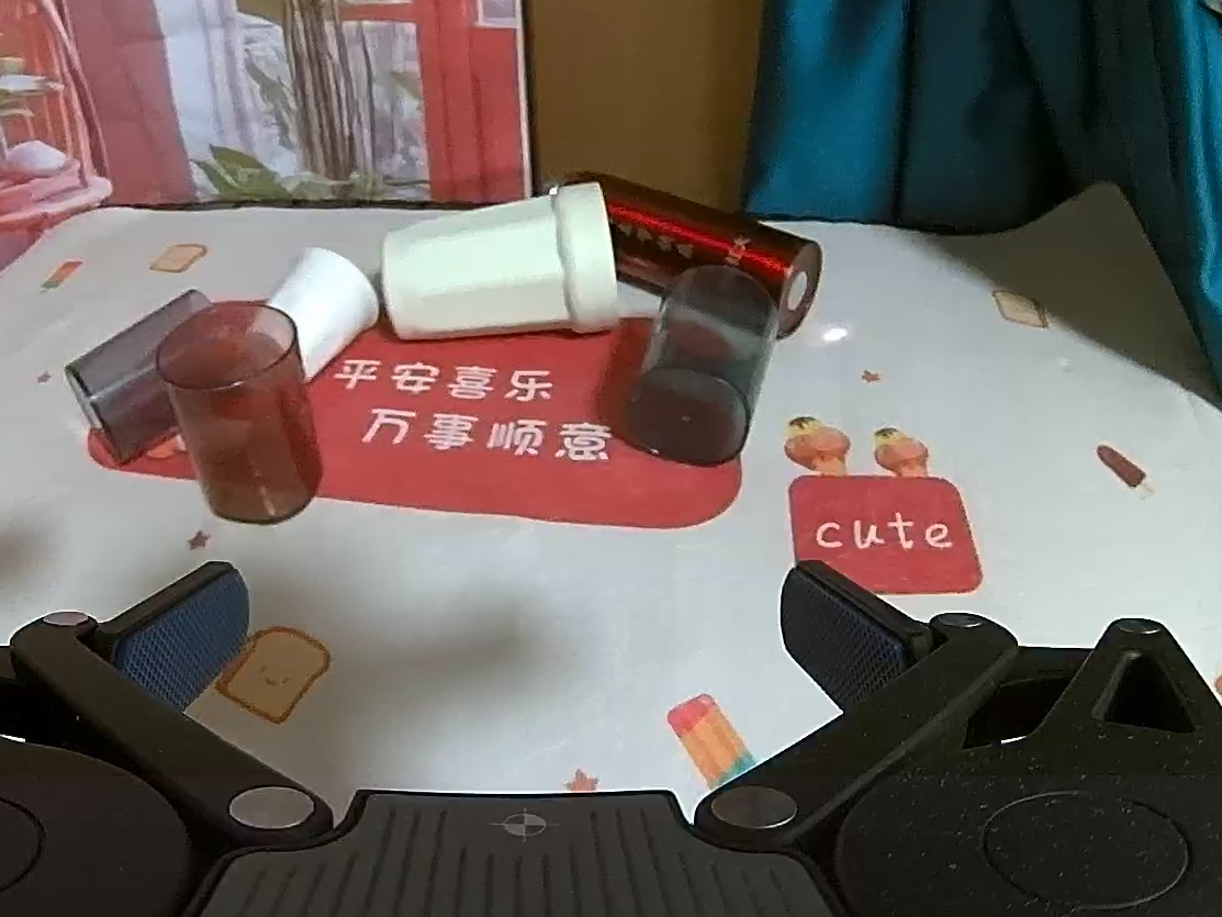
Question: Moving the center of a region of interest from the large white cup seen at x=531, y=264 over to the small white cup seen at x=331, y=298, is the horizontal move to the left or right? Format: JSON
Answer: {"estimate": "left"}

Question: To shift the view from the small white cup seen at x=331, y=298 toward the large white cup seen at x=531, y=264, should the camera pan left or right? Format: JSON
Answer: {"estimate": "right"}

